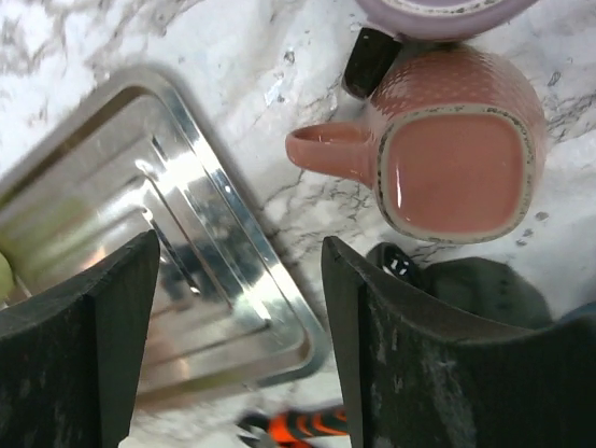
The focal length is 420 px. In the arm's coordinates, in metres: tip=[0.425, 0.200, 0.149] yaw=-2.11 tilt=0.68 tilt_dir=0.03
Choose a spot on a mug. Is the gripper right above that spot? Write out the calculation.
Mug: at (447, 145)
Where the gripper would land: (330, 162)
Offset right in the picture ~ 0.064 m
Offset up in the picture ~ 0.034 m
Picture right, in the arm's axes = (cos(yaw), sin(yaw)) = (cos(-2.11), sin(-2.11)) = (-0.513, -0.858)
Picture up, in the arm's axes = (-sin(yaw), cos(yaw)) = (0.858, -0.513)
Move = offset right * picture right + offset up * picture up = 0.064 * (-0.513, -0.858) + 0.034 * (0.858, -0.513) = (-0.004, -0.072) m
Target = tip + move = (0.425, 0.200) + (-0.004, -0.072) = (0.421, 0.128) m
Length of the move = sqrt((-0.004)**2 + (-0.072)**2) = 0.072 m
Lined up (within 0.02 m)? 0.072 >= 0.02, so no
